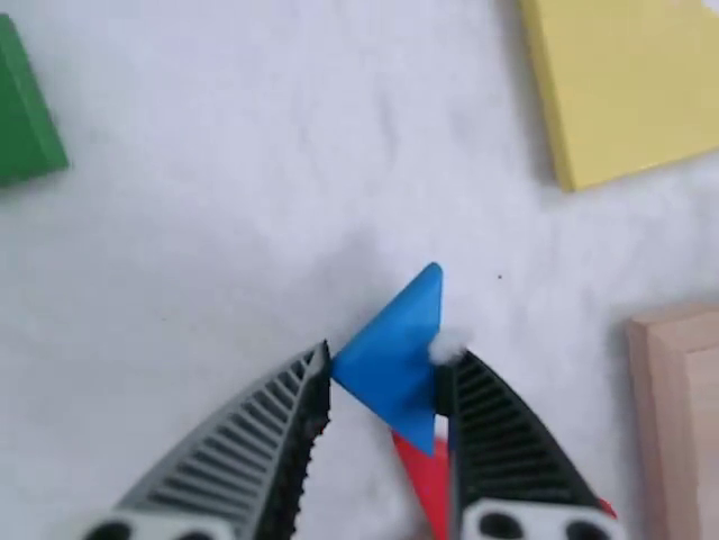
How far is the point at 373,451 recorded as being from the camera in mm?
144

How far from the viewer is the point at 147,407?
140mm

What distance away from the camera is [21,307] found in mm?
135

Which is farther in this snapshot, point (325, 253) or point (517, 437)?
point (325, 253)

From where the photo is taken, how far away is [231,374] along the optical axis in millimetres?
139

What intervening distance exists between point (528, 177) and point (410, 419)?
0.07 meters

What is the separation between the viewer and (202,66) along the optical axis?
0.12m

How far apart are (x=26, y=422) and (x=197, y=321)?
0.06 metres

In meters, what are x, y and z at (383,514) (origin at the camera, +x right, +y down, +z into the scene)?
(0.007, 0.070, 0.147)

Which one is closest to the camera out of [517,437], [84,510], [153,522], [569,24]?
[153,522]

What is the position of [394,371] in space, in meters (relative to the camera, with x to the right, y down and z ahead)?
(0.008, 0.023, 0.118)

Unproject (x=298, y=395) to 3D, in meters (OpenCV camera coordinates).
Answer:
(-0.013, 0.026, 0.105)

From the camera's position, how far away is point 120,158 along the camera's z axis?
129 mm

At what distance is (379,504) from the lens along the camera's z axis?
147 mm

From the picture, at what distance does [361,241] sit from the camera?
134 millimetres

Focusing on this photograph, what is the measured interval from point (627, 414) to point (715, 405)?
0.082 feet

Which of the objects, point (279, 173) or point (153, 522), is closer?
point (153, 522)

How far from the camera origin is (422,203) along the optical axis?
0.434 feet

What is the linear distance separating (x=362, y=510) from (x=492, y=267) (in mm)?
79

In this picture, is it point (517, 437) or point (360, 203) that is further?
point (360, 203)

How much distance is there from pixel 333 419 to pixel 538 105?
0.10m

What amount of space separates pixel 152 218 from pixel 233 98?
0.122 feet

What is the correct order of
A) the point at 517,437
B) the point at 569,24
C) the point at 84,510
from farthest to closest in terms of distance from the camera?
the point at 84,510
the point at 569,24
the point at 517,437
